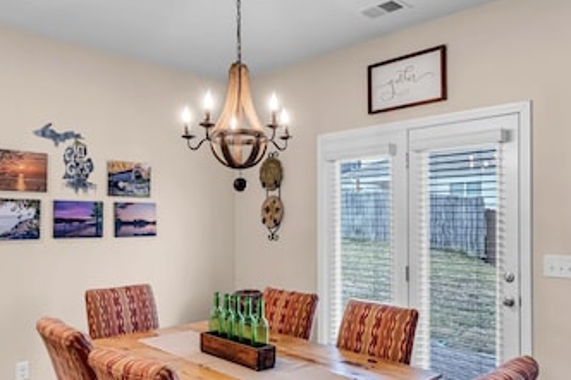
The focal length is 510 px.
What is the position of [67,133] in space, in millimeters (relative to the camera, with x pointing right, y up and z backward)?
(-1598, 409, -3857)

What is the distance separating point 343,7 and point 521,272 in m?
1.94

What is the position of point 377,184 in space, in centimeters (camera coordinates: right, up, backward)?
(67, 3, -374)

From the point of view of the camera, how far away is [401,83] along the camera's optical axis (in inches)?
141

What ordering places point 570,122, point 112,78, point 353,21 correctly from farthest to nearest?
point 112,78 > point 353,21 > point 570,122

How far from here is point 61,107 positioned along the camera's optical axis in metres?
3.84

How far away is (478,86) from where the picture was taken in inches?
126

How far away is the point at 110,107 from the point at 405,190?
7.72 ft

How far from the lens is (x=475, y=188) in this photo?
3167 mm

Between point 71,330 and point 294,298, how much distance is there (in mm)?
1464

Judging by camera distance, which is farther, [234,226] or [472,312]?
[234,226]

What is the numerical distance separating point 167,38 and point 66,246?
5.54ft

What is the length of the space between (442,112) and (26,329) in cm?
322

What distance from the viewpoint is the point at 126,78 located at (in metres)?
4.21

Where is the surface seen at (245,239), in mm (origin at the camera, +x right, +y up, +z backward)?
(-373, -473, -4782)

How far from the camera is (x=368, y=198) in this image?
3.79m

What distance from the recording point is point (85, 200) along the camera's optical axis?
154 inches

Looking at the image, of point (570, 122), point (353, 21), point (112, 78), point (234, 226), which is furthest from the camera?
point (234, 226)

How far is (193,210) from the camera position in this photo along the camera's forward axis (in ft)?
15.0

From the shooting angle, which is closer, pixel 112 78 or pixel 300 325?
pixel 300 325

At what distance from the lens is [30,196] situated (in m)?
3.65

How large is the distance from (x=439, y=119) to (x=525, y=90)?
55 cm

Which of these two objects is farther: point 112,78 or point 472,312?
point 112,78
